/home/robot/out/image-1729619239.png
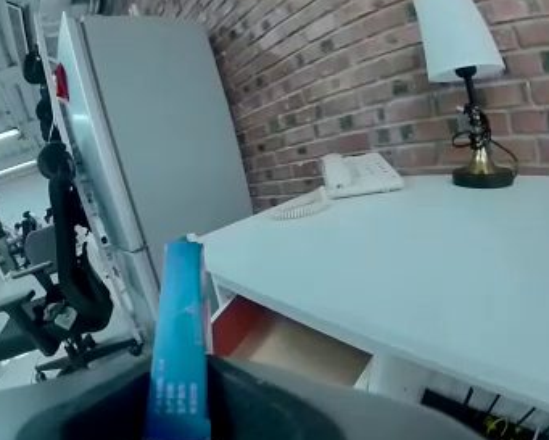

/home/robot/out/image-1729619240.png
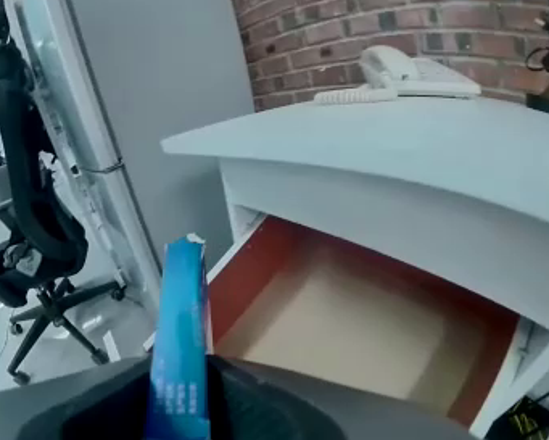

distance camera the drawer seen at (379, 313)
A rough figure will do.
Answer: 29 centimeters
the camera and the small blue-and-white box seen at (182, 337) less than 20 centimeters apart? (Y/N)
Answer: Y
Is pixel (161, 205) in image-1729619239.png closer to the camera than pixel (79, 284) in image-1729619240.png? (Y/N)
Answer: Y
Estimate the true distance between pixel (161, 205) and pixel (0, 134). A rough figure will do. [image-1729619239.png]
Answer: 403 centimeters
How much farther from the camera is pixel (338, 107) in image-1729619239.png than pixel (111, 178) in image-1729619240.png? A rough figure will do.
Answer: 26 centimeters
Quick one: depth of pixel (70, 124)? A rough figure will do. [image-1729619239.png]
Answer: 81 centimeters
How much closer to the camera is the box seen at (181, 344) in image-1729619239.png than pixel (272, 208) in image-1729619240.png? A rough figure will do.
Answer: 16 centimeters
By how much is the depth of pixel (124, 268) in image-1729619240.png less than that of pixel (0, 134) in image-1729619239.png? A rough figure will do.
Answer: 112 centimeters
